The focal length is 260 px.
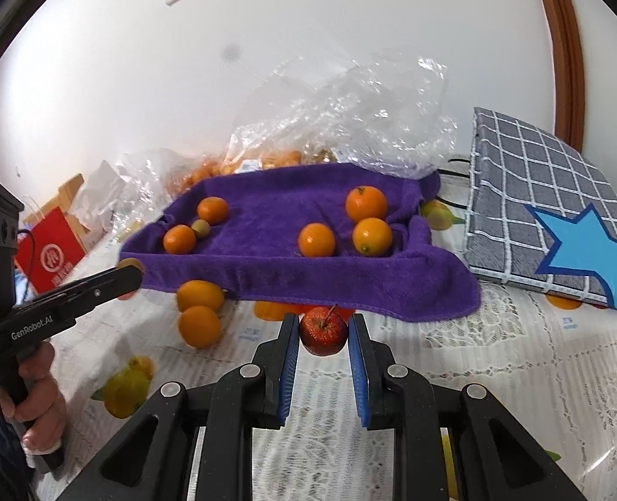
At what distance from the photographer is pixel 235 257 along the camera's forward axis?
0.204 meters

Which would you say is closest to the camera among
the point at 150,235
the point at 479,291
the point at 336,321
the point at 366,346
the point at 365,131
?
the point at 366,346

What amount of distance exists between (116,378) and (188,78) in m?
0.608

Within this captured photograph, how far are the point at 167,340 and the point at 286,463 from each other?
145 mm

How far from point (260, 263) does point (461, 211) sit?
0.767ft

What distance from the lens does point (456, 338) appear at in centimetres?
14.6

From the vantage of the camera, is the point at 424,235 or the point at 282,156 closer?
the point at 424,235

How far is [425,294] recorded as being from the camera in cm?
15.8

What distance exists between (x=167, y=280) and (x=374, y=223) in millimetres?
208

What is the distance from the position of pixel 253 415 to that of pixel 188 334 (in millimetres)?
126

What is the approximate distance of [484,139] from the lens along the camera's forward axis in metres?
0.260

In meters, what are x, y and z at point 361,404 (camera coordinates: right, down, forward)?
(0.016, 0.048, 0.070)

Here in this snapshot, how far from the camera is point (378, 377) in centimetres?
7.3

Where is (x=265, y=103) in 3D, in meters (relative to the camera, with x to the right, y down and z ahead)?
(-0.084, -0.275, 0.432)

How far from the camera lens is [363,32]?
0.352 metres

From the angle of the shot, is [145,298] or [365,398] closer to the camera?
[365,398]

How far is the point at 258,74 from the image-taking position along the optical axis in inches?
17.55

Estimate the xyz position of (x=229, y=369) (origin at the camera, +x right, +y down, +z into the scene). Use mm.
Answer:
(-56, 83, 164)

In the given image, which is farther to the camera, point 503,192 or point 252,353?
point 503,192

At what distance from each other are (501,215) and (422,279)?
0.145 meters

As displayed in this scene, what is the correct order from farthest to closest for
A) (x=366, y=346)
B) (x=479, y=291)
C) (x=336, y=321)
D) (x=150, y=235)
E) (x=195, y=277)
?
(x=150, y=235)
(x=195, y=277)
(x=479, y=291)
(x=336, y=321)
(x=366, y=346)

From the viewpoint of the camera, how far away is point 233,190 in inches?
15.49

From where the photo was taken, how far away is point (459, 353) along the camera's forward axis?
0.447ft
